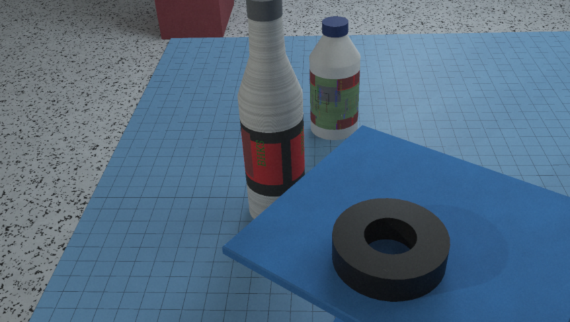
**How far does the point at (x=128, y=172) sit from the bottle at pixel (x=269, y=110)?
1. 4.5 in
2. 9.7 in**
2

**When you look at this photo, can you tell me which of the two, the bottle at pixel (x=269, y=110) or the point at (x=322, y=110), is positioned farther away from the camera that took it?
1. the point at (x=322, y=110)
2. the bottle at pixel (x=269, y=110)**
1

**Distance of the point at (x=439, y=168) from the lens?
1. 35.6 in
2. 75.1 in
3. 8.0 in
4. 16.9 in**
4

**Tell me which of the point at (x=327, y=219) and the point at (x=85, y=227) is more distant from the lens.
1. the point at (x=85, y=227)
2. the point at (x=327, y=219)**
1

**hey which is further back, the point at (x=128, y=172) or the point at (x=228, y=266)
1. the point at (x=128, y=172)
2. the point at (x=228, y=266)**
1

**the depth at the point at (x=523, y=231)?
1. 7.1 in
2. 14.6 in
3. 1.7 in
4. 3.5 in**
2

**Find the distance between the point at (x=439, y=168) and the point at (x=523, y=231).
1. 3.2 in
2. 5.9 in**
1

